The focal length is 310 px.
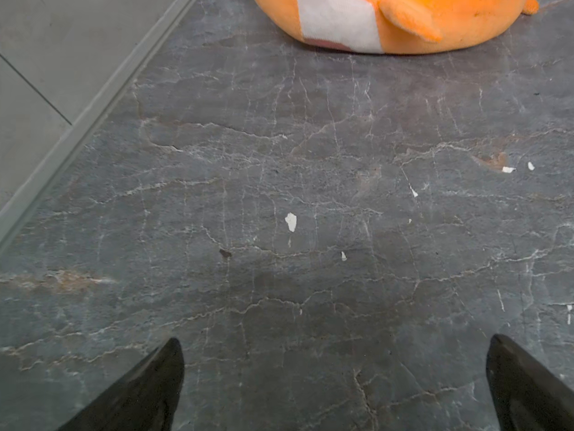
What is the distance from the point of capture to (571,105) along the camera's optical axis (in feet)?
0.562

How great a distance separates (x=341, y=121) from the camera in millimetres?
196

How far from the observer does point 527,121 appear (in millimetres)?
172

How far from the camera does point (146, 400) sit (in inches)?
3.55

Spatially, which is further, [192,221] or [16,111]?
[16,111]

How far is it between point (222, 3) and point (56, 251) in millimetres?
230

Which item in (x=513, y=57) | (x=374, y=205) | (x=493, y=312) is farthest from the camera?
(x=513, y=57)

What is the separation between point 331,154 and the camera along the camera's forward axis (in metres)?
0.186

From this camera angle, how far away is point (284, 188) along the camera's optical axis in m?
0.182

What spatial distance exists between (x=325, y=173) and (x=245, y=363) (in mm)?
101

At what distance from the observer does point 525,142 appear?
0.546 feet

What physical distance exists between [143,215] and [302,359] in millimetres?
117

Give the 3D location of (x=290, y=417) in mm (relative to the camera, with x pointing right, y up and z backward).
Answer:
(3, -77, -135)

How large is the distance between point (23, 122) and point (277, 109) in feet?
0.662

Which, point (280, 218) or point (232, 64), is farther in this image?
point (232, 64)

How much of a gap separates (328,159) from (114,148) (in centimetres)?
14.2

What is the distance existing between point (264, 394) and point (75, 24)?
12.35 inches

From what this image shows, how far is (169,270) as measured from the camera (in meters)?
0.173

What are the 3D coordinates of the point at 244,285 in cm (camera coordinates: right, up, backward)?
(-2.0, -3.2, -16.2)

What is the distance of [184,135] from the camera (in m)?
0.213

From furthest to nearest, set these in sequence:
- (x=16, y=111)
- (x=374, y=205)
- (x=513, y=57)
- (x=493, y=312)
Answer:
(x=16, y=111), (x=513, y=57), (x=374, y=205), (x=493, y=312)

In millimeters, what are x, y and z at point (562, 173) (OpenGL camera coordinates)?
(161, 22, -154)

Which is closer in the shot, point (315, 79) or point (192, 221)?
point (192, 221)
